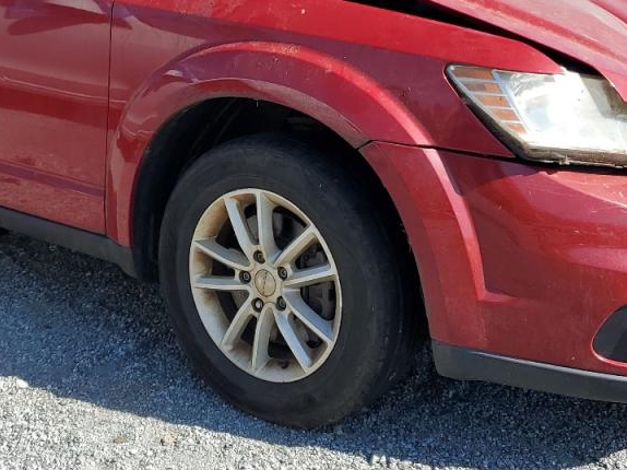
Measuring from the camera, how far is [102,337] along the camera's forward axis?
3.58m

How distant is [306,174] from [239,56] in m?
0.37

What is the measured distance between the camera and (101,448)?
2.89 m

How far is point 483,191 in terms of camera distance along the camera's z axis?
2.59 meters

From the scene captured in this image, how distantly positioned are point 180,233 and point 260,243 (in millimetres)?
267

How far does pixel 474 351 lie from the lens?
2.71m

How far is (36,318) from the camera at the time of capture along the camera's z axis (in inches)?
146

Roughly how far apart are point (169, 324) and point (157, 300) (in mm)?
411

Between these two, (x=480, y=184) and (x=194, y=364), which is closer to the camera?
(x=480, y=184)

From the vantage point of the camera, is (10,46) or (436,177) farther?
(10,46)

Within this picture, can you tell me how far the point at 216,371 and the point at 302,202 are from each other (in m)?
0.61

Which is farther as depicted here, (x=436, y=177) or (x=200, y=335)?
(x=200, y=335)

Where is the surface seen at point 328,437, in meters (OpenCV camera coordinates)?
(0.04, 0.54, 2.99)

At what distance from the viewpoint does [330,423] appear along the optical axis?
116 inches

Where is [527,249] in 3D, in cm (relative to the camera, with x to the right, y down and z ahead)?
(49, 3, 259)

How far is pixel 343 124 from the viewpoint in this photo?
8.81ft

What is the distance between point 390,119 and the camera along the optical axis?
2.64m

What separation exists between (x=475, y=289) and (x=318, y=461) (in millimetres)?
629

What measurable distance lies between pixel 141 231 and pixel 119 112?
14.5 inches

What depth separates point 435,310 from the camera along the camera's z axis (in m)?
2.72

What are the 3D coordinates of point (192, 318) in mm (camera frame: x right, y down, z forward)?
(-345, 236, 3111)
